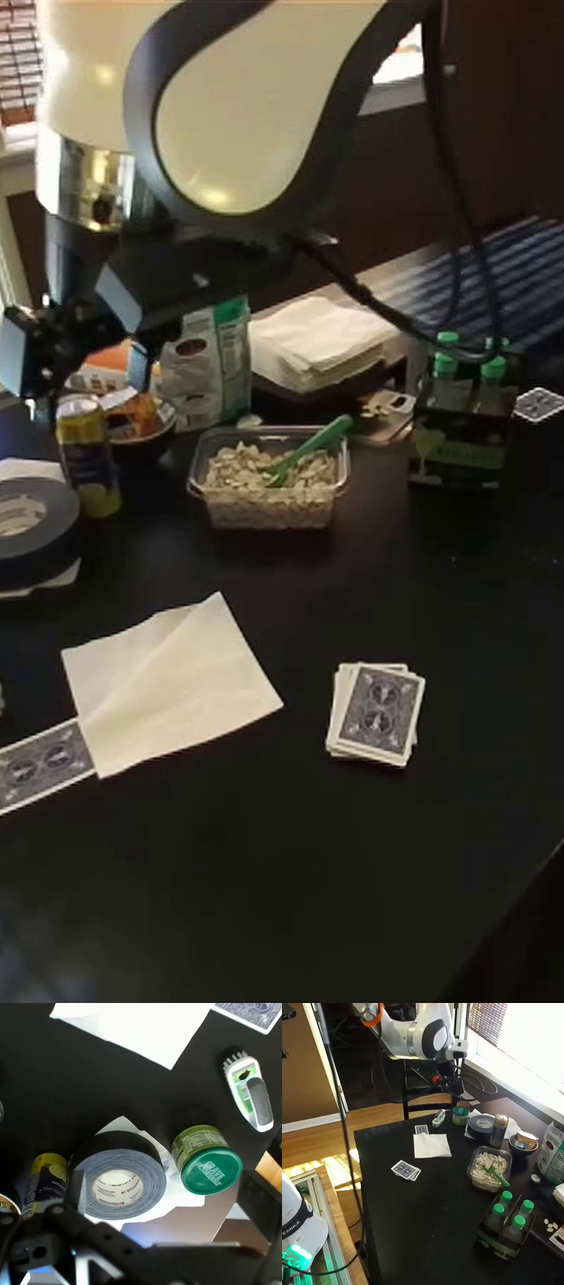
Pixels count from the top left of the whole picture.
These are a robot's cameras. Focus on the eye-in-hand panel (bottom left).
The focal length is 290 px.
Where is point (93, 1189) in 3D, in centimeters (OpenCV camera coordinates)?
(-7.4, 7.1, 44.1)

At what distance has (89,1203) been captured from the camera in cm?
45.7

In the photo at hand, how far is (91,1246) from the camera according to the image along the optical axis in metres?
0.09

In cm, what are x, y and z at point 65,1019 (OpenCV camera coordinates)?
(-8.8, -14.4, 32.7)

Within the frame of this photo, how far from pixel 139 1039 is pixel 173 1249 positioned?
30.4cm

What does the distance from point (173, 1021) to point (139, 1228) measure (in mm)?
398

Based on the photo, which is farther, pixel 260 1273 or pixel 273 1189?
pixel 273 1189

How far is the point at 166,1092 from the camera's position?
1.324 feet

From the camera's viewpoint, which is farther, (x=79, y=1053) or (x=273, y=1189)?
(x=79, y=1053)

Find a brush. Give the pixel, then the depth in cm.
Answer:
[251,1093], 34.5 cm

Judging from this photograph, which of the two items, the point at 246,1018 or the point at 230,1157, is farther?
the point at 230,1157

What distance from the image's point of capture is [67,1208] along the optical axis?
0.11m

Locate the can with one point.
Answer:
(50, 1171)

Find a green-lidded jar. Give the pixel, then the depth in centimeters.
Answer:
(209, 1171), 41.2 centimeters

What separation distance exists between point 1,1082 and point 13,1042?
56 millimetres

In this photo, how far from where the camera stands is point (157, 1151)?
44.5 centimetres

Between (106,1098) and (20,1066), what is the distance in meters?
0.12

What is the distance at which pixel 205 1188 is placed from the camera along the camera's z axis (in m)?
0.43

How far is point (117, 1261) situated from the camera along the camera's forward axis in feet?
0.26

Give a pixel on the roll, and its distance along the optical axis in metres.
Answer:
(154, 1183), 0.445 metres

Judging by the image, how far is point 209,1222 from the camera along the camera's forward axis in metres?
0.59
